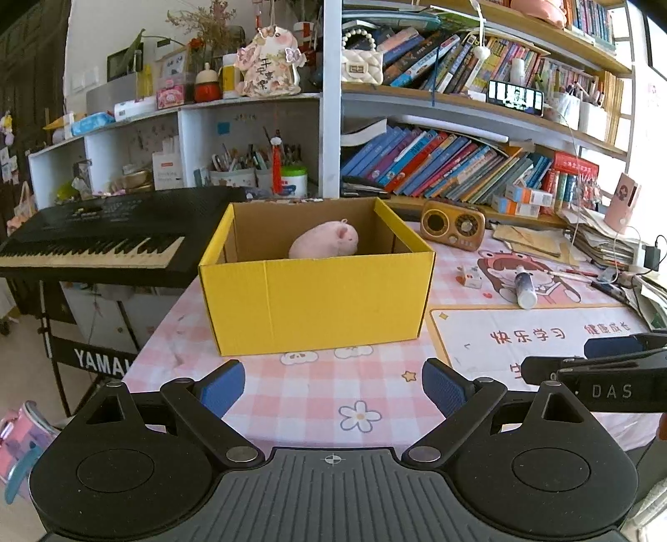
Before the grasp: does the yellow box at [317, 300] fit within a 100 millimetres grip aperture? Nope
